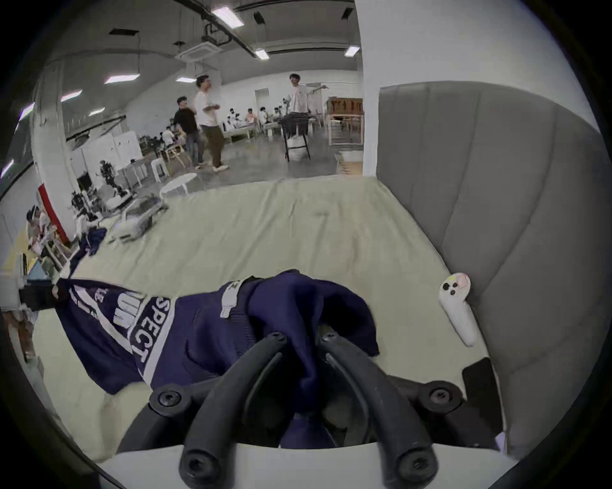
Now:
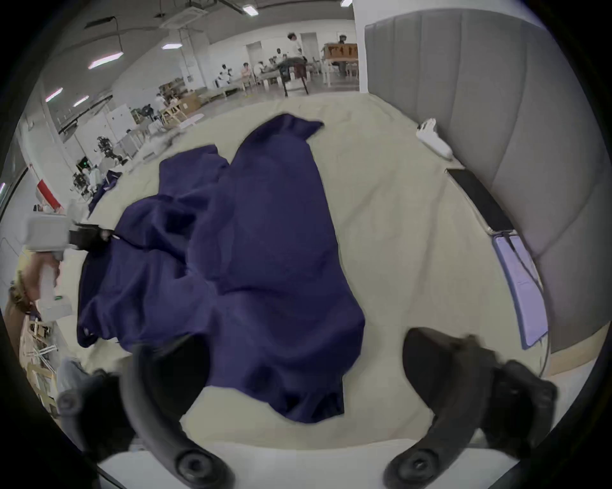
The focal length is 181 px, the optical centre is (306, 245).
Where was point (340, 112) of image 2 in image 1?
[345, 235]
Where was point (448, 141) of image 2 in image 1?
[476, 303]
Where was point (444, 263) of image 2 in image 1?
out of view
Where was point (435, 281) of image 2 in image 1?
out of view
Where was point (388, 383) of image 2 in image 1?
out of view
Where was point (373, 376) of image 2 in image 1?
out of view
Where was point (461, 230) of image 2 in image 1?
out of view
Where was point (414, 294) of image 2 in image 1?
out of view
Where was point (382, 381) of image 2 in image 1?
out of view
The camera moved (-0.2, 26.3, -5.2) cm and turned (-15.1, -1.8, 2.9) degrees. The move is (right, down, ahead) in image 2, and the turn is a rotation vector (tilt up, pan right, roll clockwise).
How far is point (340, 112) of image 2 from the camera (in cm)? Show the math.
Match in image 1: (345, 235)
Lens distortion: too large to triangulate
Depth ≈ 44.0 cm
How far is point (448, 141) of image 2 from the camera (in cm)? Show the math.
Match in image 1: (476, 303)
Lens distortion: too large to triangulate
Depth ≈ 27.8 cm
